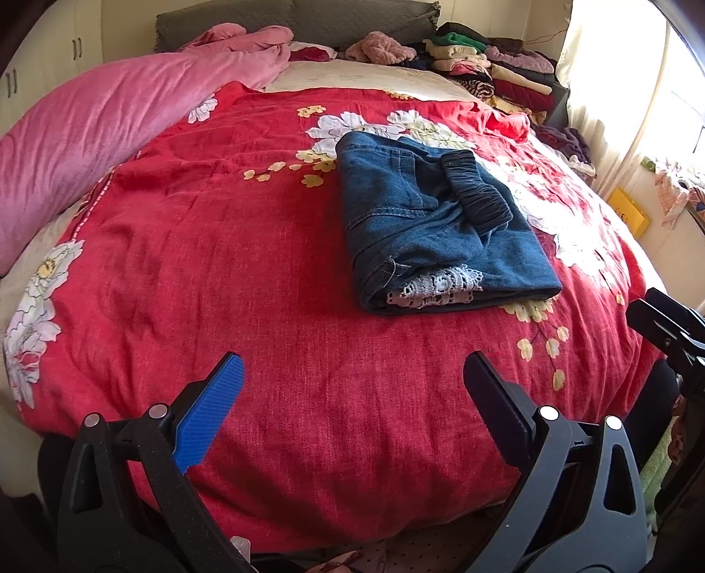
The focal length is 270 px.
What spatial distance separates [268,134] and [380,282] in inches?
11.52

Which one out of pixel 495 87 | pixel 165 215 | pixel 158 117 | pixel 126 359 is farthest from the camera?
pixel 495 87

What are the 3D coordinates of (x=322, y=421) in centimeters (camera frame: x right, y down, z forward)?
(-1.7, 8.0, 14.1)

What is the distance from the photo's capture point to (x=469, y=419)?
0.15 m

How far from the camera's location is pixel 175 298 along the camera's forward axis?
0.556ft

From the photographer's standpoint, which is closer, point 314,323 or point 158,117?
point 314,323

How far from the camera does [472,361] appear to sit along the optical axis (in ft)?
0.33

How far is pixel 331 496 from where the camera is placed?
124 millimetres

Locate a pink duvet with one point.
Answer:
[102,124]

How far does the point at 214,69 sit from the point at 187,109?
0.577 feet

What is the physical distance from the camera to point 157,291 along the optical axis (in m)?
0.17

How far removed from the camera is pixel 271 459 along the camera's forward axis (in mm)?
125

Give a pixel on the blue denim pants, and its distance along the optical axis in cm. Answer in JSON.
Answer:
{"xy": [432, 225], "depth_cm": 17.0}

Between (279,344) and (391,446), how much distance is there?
9.3 cm

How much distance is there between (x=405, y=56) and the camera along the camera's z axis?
3.980ft

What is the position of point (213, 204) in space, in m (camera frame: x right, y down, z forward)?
(-0.140, -0.078, 0.240)

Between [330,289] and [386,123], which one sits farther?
[386,123]

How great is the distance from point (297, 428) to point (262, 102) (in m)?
0.61

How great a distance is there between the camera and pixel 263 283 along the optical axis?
0.613 ft

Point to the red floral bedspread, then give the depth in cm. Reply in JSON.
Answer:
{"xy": [220, 265], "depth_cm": 19.1}
